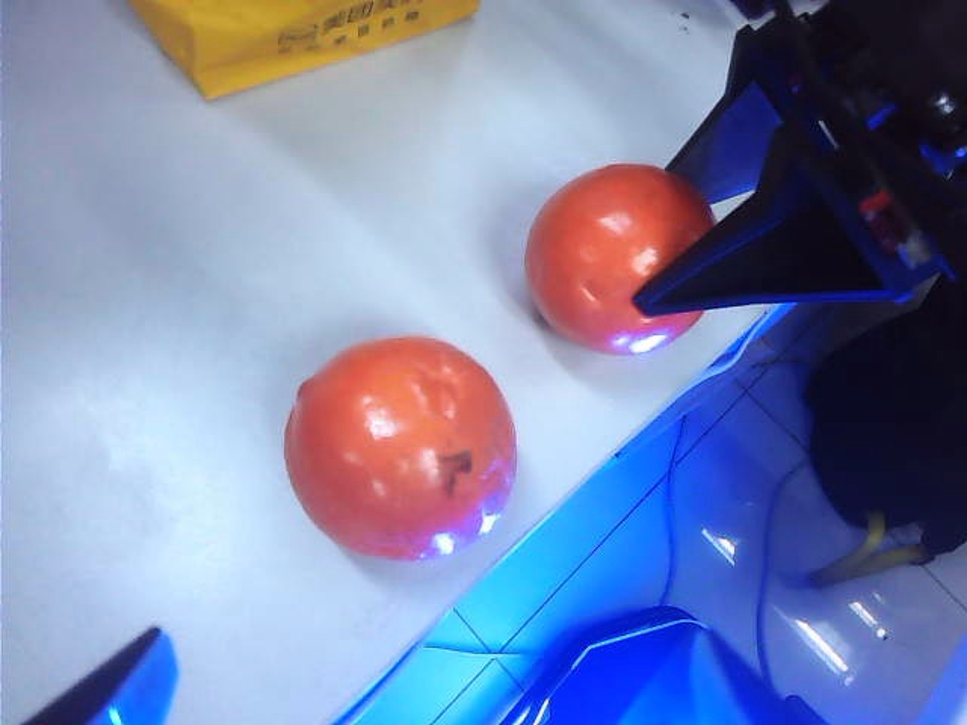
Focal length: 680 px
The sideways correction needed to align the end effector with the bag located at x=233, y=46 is 4.2in left.
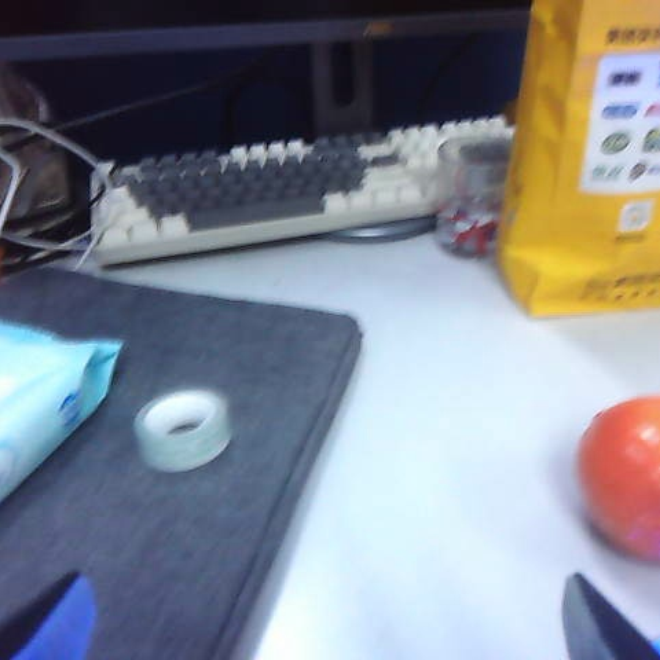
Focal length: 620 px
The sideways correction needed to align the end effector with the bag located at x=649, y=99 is 6.5in right.
